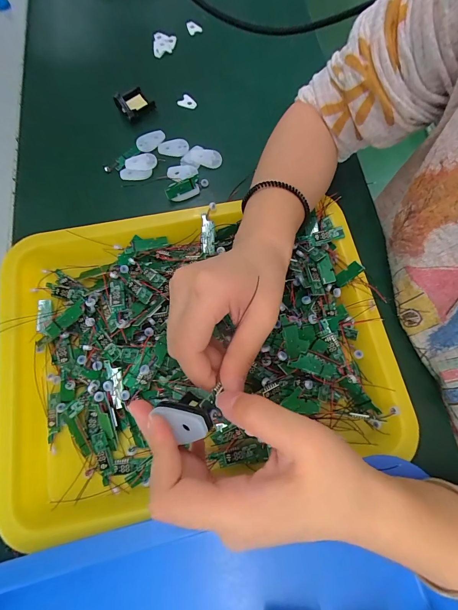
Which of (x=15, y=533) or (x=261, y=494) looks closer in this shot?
(x=261, y=494)

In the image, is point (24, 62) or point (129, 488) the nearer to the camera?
point (129, 488)

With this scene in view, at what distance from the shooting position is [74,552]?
20.8 centimetres

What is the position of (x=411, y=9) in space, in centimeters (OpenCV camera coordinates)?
(11.6, -18.7, 19.2)

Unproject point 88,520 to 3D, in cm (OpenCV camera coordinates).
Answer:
(-10.5, 16.0, 22.5)

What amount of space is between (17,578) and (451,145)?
41.1cm

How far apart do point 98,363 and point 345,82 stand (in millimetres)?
304

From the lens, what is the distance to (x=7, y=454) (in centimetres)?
24.7

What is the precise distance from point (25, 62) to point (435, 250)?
1.820 ft

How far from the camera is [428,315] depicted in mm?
260

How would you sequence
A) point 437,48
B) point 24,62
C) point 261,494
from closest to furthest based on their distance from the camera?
1. point 261,494
2. point 437,48
3. point 24,62

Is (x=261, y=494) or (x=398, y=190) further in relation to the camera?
(x=398, y=190)

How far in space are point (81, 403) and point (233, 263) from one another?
0.19 metres

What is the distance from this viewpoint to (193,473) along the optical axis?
0.518 feet

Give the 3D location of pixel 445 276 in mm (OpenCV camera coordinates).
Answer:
(169, -23, 236)

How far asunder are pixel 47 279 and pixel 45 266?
0.01 meters

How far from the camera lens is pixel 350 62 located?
221mm

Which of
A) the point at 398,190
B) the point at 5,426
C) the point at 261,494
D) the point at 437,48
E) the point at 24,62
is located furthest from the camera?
the point at 24,62

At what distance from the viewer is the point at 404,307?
27.6cm

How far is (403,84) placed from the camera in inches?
8.40

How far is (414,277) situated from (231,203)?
0.18 m

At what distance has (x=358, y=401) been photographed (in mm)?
266

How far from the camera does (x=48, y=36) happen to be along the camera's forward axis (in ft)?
1.44
